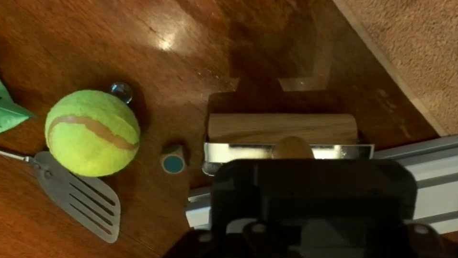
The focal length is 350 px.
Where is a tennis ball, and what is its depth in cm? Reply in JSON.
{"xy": [92, 134], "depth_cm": 23.4}
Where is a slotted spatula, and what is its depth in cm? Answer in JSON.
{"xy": [91, 205], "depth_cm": 29.9}
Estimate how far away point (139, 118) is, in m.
0.29
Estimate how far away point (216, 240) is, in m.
0.12
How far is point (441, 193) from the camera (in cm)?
30.4
